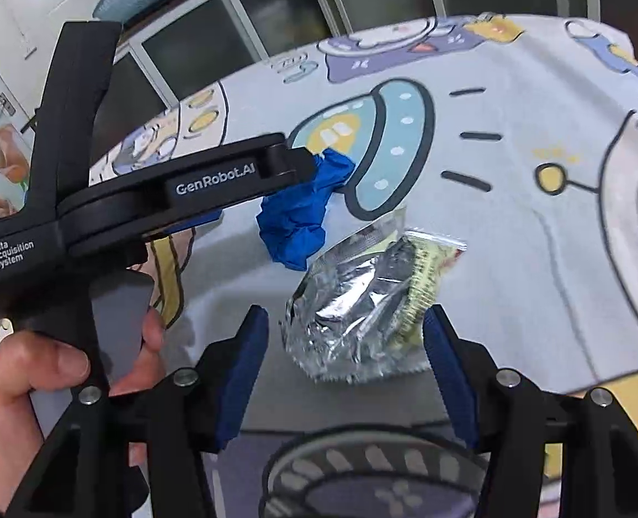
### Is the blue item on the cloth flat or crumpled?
Crumpled into a ball

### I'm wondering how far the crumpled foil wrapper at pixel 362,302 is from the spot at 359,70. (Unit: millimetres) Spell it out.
Two hundred ninety-one millimetres

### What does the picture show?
A hand-held black gripper reaches over a cartoon-patterned cloth with a shiny clear and silver wrapper and a crumpled blue piece on it.

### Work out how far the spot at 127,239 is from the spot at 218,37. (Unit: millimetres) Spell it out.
One thousand four hundred seventy-nine millimetres

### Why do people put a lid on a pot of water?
A lid traps heat so the water boils sooner.

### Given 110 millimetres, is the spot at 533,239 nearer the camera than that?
No

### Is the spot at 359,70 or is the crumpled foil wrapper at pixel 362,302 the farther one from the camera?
The spot at 359,70

